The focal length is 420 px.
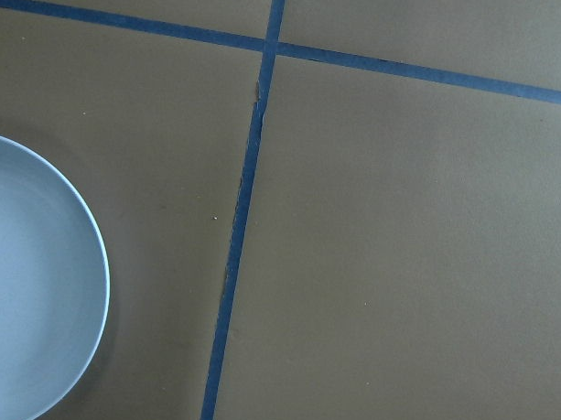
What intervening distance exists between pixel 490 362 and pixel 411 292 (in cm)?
8.7

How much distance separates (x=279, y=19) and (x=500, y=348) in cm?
31.6

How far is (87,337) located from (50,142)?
15.3cm

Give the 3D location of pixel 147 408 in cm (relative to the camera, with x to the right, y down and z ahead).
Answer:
(-10.6, 15.8, 33.5)

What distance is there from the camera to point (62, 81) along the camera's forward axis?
32.8 centimetres

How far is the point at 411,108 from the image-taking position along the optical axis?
13.24 inches

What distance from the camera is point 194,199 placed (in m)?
0.33

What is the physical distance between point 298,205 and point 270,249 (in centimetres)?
4.2

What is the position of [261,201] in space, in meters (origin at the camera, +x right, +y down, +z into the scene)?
(-0.015, -0.007, 0.335)

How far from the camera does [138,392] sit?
0.34m

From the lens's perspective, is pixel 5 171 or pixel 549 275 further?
pixel 549 275

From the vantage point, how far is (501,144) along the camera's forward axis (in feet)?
1.11

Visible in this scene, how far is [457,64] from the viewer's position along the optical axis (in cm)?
33.7

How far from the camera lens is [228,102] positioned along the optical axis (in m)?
0.33

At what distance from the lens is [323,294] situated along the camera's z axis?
0.34m

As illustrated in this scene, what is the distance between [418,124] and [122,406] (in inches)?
12.79

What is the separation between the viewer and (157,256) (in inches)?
13.12

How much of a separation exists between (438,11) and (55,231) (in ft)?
1.13

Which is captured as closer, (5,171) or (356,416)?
(5,171)

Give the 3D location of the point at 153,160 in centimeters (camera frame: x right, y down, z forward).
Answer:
(-10.0, -3.9, 33.1)
